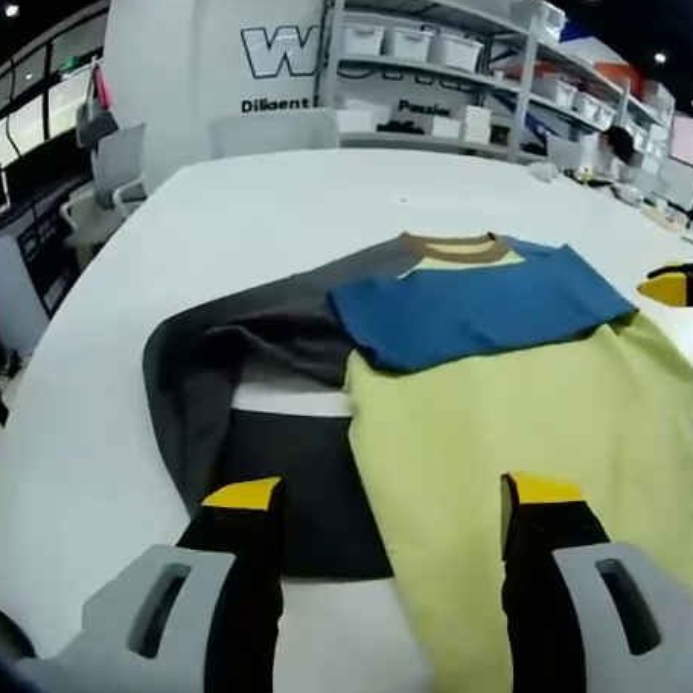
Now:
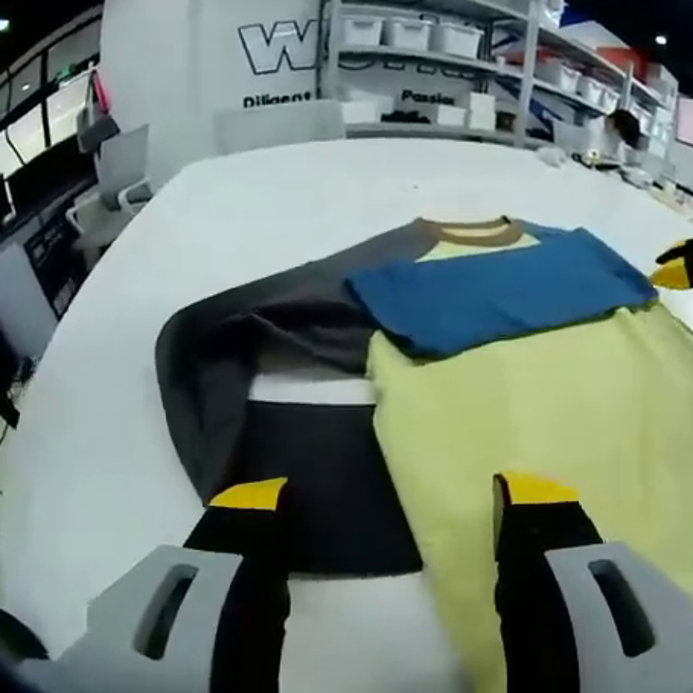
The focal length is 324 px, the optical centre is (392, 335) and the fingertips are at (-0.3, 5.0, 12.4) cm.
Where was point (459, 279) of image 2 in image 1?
[439, 295]
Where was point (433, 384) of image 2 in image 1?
[408, 398]
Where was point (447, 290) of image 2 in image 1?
[426, 306]
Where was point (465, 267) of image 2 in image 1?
[446, 283]
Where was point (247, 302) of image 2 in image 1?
[233, 312]
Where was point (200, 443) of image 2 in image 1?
[184, 450]
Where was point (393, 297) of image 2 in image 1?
[372, 312]
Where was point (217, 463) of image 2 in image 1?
[200, 470]
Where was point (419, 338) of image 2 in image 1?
[389, 353]
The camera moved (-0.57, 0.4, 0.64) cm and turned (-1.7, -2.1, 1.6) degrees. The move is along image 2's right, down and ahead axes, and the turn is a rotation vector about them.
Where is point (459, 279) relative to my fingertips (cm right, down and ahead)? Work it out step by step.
Match in image 1: (439, 295)
Lens distortion: small
Without the rotation = (439, 295) rotated by (1.7, 2.1, -1.6) degrees = (450, 283)
Parallax in x = 450 - 459 = -9 px, too small to triangulate
Depth by eye ~ 25.4 cm
Right of the camera ~ 5.4 cm
Down from the camera ~ -4.5 cm
From the fingertips = (right, down, depth) - fingertips = (5.4, -4.5, 25.4) - (-0.3, 5.0, 12.4) = (5.7, -9.5, 13.0) cm
Is that point where the fingertips would close? no
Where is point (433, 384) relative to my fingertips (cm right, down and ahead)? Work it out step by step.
Match in image 1: (408, 398)
Lens distortion: small
Without the rotation = (408, 398) rotated by (1.7, 2.1, -1.6) degrees = (421, 388)
Parallax in x = 421 - 433 = -12 px
Pixels from centre = 421 - 392 = 29 px
Depth = (focal length * move right - pixels from centre * move ahead) / parallax = (324 * (-0.57) - 29 * 0.64) / (-12) = (-184.68 - 18.56) / (-12) = -203.24 / (-12) = 16.9 cm
Right of the camera = (x - centre x) * depth / focal length = (433 - 392) * 16.9 / 324 = 2.1 cm
Down from the camera = (y - centre y) * depth / focal length = (384 - 335) * 16.9 / 324 = 2.6 cm
From the fingertips = (right, down, depth) - fingertips = (2.1, 2.6, 16.9) - (-0.3, 5.0, 12.4) = (2.4, -2.4, 4.5) cm
Is that point where the fingertips would close? no
